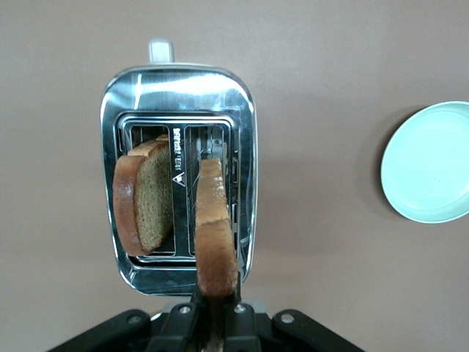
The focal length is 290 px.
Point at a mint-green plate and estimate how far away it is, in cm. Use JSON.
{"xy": [426, 158], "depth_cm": 46.4}
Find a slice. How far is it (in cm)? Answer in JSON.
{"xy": [142, 199], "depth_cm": 25.8}
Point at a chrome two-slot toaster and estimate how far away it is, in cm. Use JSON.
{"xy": [198, 104], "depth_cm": 26.3}
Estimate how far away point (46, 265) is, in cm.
51.0
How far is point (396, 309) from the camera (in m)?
0.546
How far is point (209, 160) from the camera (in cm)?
24.1
